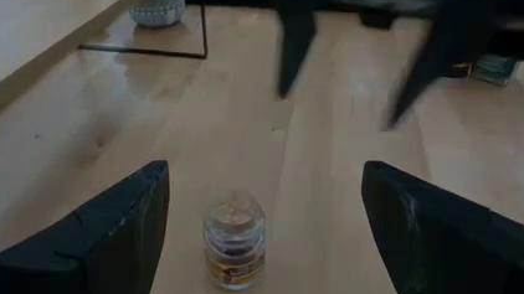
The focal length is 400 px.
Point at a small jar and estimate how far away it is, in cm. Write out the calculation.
Position in the image: (235, 216)
Edge pixels: (234, 190), (234, 289)
Size in pixels = 289 − 190 = 99 px
Actual size ≈ 6.5 cm
Distance = focal length × actual size ÷ size in pixels = 400 × 6.5 ÷ 99 = 26.3 cm
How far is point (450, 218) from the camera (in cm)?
7.2
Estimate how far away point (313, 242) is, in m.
0.293
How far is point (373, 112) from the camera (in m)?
0.428
